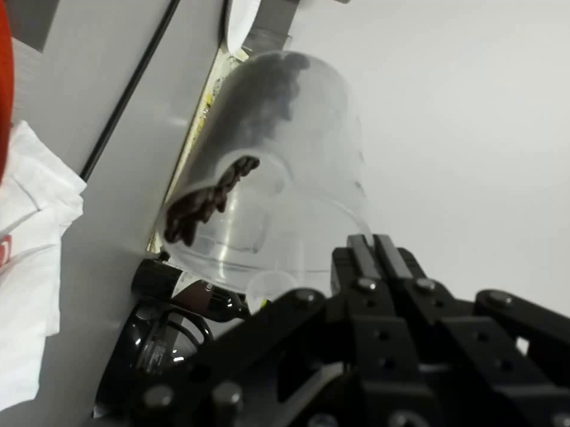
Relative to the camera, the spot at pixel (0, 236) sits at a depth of 345 mm.
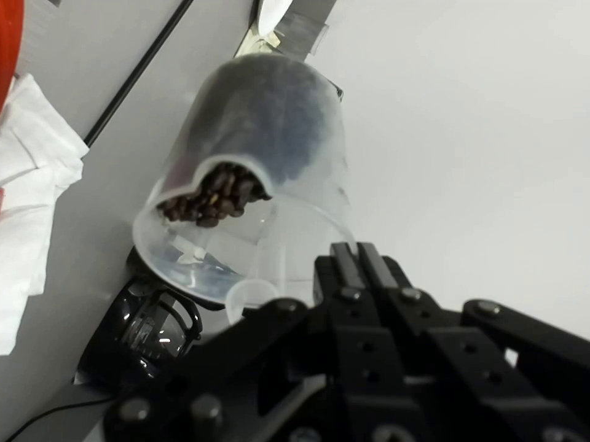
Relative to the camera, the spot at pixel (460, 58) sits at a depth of 1111 mm.
